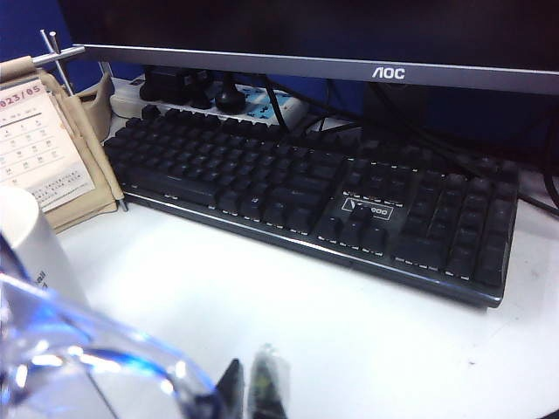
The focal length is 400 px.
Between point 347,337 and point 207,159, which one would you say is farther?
point 207,159

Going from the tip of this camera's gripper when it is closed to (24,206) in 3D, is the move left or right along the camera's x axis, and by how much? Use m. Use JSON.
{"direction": "left", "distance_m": 0.147}

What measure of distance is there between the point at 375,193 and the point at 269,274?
115mm

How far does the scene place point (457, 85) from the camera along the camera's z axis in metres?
0.290

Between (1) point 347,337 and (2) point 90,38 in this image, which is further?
(2) point 90,38

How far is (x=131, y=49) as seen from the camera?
1.214 ft

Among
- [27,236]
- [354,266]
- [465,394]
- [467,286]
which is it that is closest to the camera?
[27,236]

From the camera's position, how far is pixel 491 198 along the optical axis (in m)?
0.315

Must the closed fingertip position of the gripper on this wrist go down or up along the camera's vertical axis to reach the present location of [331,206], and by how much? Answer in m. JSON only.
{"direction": "up", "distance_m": 0.039}

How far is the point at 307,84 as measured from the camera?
1.675 ft

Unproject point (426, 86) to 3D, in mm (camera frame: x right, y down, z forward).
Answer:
(135, -116, 380)

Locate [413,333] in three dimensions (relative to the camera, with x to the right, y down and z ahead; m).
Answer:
(0.093, 0.091, 0.288)

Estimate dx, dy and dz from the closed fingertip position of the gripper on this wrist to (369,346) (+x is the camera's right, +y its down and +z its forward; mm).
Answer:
(70, 61, 188)

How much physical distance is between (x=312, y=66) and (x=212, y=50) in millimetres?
91

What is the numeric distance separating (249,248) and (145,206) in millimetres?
135

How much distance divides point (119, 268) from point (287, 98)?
0.300 meters

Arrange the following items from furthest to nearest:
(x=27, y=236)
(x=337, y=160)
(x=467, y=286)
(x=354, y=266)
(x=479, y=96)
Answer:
1. (x=479, y=96)
2. (x=337, y=160)
3. (x=354, y=266)
4. (x=467, y=286)
5. (x=27, y=236)

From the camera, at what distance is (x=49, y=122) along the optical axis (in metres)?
0.368

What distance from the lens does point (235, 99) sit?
49.5cm

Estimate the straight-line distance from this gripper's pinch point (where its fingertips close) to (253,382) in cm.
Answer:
19.2

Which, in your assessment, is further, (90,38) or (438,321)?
(90,38)

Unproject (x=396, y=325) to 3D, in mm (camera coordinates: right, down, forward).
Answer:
(83, 86, 294)

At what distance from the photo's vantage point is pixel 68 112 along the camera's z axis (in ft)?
1.234

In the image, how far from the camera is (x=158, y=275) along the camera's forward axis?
34.8 cm

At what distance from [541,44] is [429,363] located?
8.78 inches

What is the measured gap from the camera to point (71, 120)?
37.9 cm

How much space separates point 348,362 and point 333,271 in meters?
0.082
